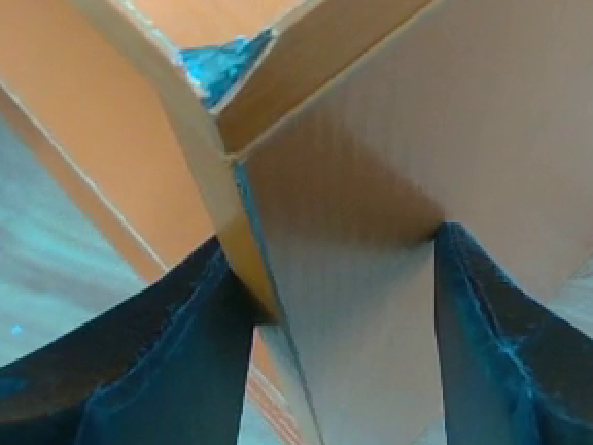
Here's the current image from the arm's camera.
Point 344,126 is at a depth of 99 mm.
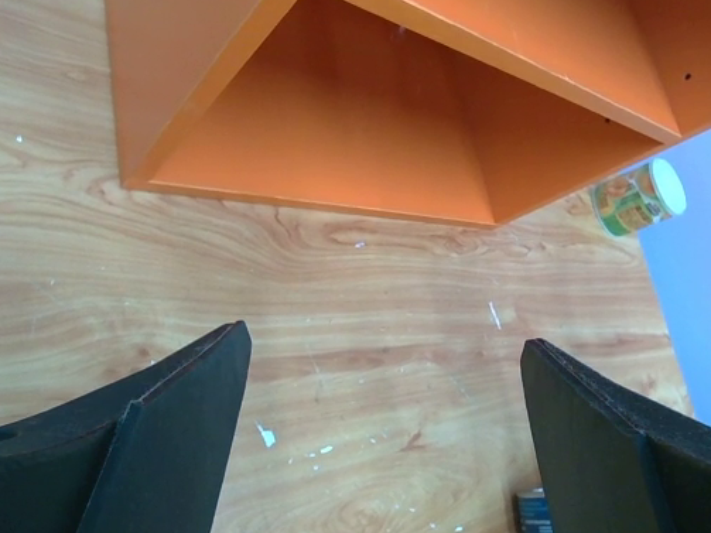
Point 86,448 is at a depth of 74 mm.
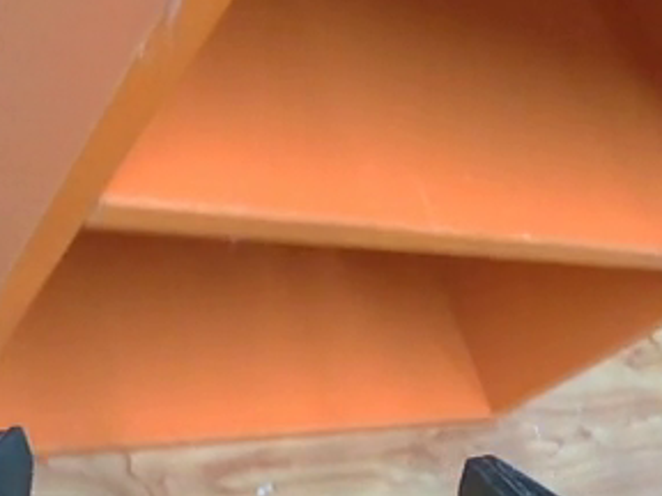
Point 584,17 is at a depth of 440 mm.
